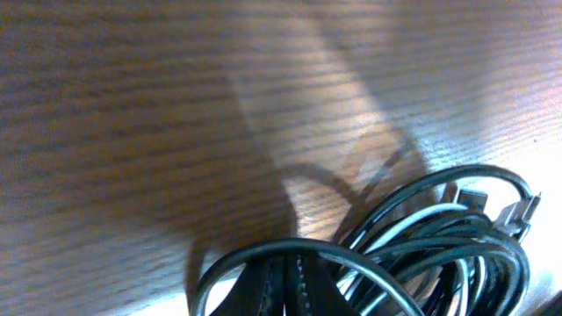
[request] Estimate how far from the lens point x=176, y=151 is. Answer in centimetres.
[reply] Depth: 7.0 centimetres.
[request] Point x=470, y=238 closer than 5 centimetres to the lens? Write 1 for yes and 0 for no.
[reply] 0
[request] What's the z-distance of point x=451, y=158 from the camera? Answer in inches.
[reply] Estimated at 5.2 inches.
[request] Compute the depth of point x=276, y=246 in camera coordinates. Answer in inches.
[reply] It's roughly 3.2 inches from the lens.
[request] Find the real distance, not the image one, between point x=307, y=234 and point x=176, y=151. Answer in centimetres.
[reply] ~5.6 centimetres
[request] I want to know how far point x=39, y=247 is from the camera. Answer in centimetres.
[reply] Roughly 6.3 centimetres.
